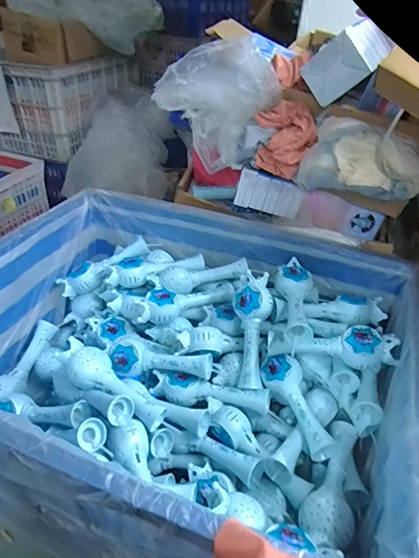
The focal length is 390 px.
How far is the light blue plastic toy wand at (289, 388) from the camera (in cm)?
71.5
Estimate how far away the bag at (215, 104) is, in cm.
84.3
